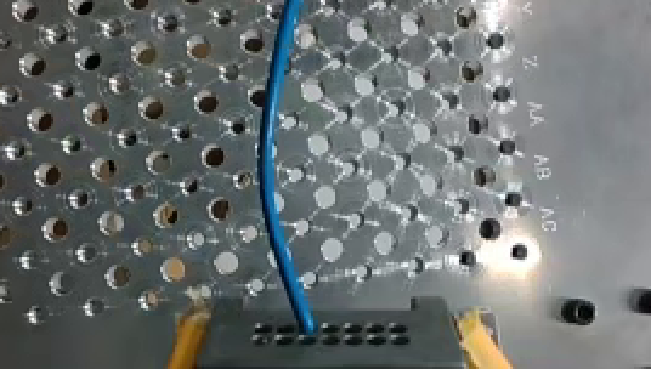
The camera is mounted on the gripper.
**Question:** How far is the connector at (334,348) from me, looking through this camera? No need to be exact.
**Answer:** approximately 4 in

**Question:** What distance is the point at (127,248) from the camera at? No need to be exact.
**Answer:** approximately 11 in

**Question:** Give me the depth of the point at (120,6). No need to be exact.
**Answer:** approximately 11 in

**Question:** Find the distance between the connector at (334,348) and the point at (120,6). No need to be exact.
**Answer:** approximately 8 in

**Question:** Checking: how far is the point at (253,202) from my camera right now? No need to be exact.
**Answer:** approximately 11 in

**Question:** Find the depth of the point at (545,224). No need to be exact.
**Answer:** approximately 11 in

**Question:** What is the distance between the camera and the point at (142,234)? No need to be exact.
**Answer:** approximately 11 in

